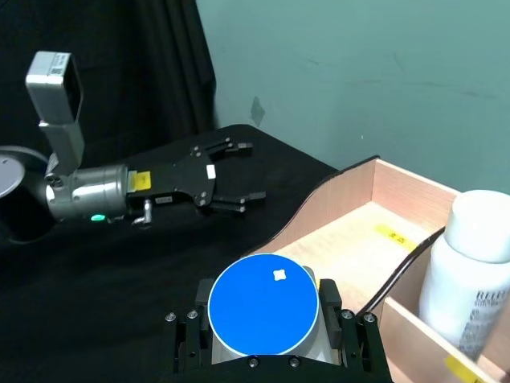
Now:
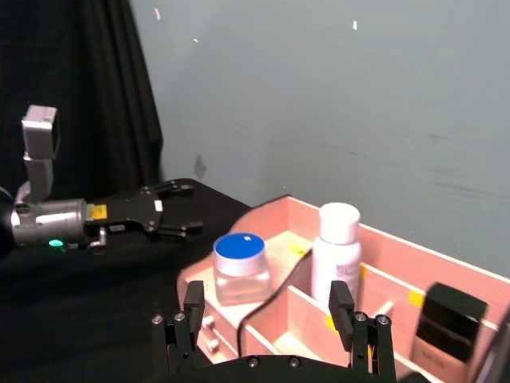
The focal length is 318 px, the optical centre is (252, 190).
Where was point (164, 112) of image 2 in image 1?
[215, 47]
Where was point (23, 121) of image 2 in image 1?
[27, 76]
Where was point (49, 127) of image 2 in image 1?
[59, 81]
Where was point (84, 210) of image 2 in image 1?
[125, 179]
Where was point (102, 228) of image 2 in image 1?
[146, 201]
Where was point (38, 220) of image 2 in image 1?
[74, 193]
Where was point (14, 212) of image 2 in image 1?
[47, 184]
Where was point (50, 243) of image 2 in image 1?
[91, 218]
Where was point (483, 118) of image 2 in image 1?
out of view
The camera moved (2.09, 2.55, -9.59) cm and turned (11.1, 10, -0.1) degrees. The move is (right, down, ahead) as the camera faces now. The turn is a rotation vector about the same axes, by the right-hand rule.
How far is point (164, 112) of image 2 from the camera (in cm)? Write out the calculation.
Match in image 1: (215, 47)
Lens distortion: small
Corrected for the turn = (215, 47) rotated by (-11.1, -10, 0.1) degrees = (161, 112)
Disparity in x = 161 - 164 = -3 px, too small to triangulate
Depth: about 98.2 cm
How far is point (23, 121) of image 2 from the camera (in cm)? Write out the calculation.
Match in image 1: (27, 76)
Lens distortion: small
Corrected for the turn = (27, 76) rotated by (-11.1, -10, 0.1) degrees = (-53, 130)
Disparity in x = -53 - 23 = -76 px
Pixels from centre = -53 - 252 = -305 px
Depth = (focal length * move right - pixels from centre * move ahead) / disparity = (318 * 2.09 - (-305) * (-9.59)) / (-76) = (664.62 - 2924.95) / (-76) = -2260.33 / (-76) = 29.7 cm
